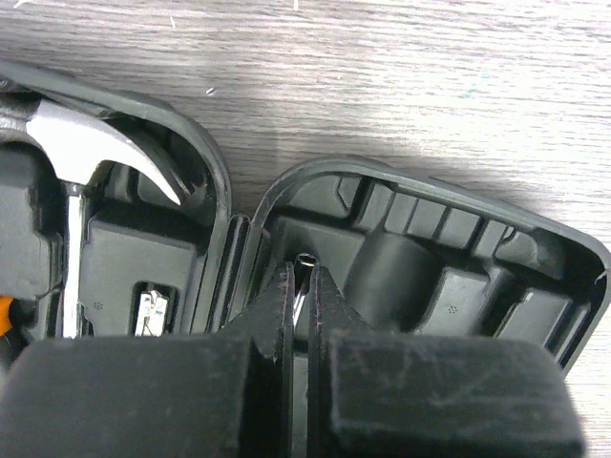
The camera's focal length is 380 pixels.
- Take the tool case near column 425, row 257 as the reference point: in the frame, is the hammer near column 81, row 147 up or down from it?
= up
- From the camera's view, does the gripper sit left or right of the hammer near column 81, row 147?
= right
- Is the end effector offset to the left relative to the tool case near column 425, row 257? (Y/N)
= Y
